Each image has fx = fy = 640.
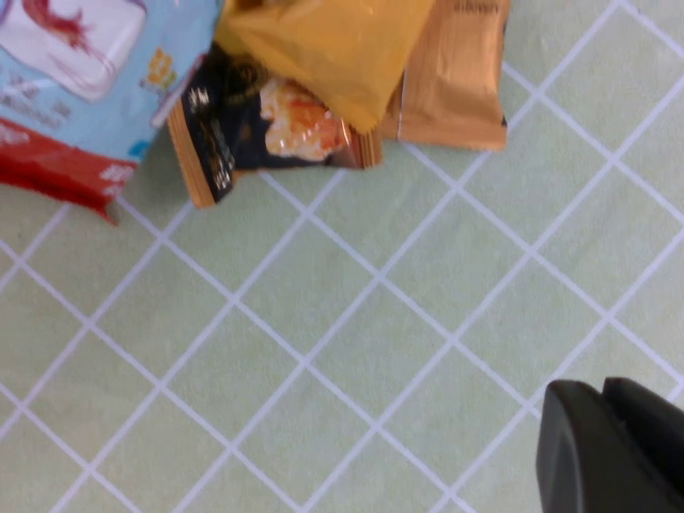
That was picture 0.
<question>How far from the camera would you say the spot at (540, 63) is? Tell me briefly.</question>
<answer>Around 270 millimeters.</answer>
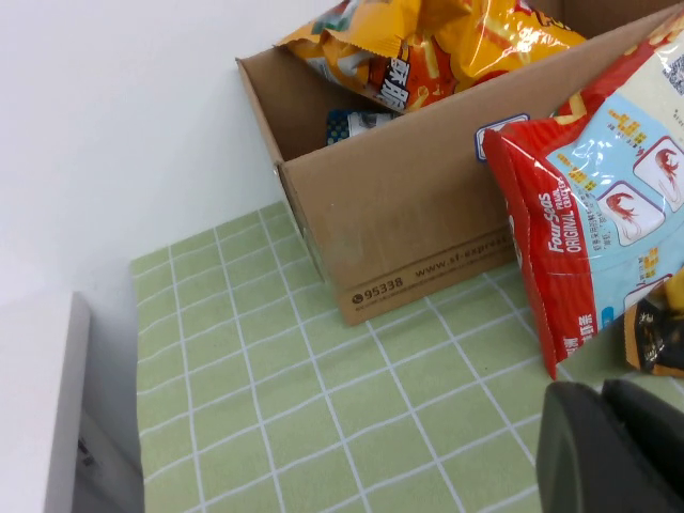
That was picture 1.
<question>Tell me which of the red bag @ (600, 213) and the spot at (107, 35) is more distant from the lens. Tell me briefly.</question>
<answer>It would be the spot at (107, 35).</answer>
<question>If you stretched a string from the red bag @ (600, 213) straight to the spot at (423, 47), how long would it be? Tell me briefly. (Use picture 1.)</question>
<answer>I'd say 208 millimeters.</answer>
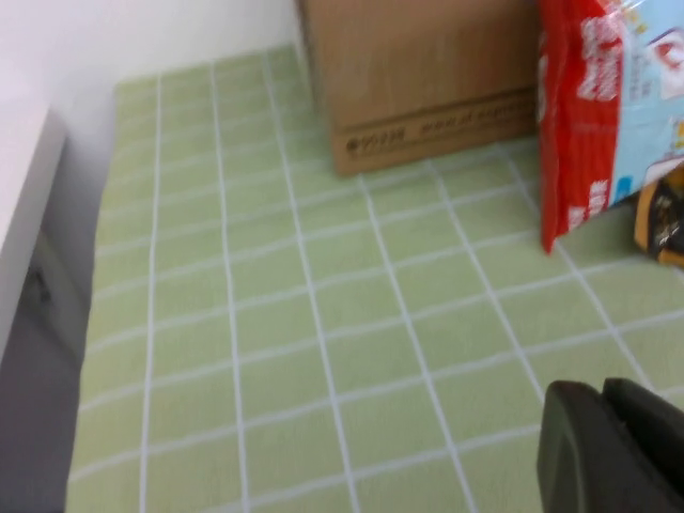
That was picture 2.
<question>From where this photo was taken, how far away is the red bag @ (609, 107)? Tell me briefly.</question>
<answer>About 315 millimeters from the camera.</answer>
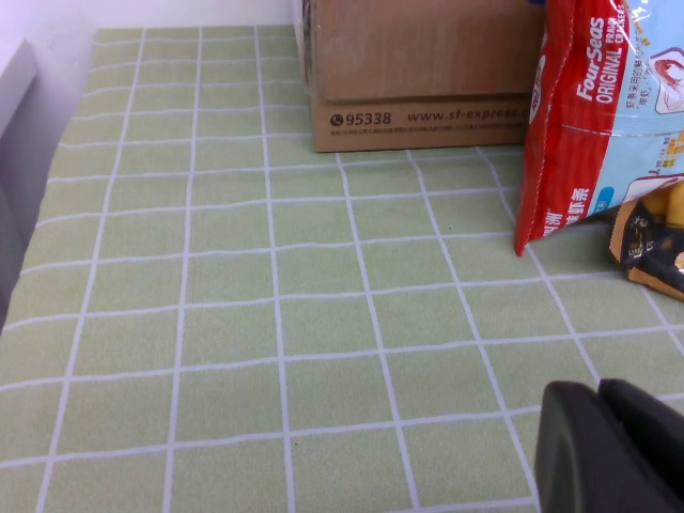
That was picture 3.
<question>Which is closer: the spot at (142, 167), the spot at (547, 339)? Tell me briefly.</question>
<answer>Looks like the spot at (547, 339).</answer>
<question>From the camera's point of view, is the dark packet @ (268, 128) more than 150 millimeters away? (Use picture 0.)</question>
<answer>yes</answer>
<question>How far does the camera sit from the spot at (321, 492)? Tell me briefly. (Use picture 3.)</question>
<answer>I'd say 258 millimeters.</answer>
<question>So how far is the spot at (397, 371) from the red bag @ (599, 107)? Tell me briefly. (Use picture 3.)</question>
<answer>The distance is about 158 millimeters.</answer>
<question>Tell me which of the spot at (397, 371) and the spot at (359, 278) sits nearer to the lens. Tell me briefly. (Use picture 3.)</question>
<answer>That's the spot at (397, 371).</answer>
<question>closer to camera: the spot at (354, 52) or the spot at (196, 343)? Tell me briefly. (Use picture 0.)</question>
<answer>The spot at (354, 52), I think.</answer>
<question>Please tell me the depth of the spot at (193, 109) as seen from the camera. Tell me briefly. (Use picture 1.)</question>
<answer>Approximately 579 millimeters.</answer>
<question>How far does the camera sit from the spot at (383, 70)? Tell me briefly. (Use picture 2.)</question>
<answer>Its depth is about 393 millimeters.</answer>
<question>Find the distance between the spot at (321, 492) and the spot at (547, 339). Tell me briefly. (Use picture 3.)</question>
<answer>It comes to 138 millimeters.</answer>
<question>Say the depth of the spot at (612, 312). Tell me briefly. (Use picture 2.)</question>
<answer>The depth is 339 millimeters.</answer>
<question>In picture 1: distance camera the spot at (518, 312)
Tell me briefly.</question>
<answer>Close to 457 millimeters.</answer>
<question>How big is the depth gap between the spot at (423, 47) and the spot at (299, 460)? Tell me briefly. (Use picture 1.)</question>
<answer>71 millimeters, approximately.</answer>
